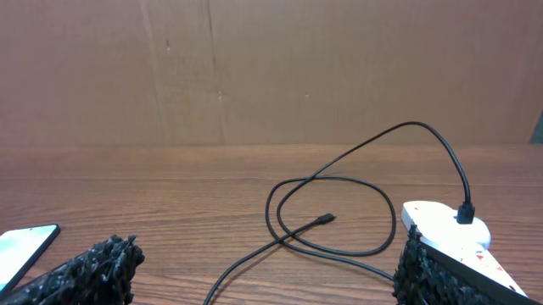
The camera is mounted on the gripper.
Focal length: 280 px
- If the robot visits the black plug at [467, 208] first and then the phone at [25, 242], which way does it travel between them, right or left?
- left
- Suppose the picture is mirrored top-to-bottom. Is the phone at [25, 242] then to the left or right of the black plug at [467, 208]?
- left
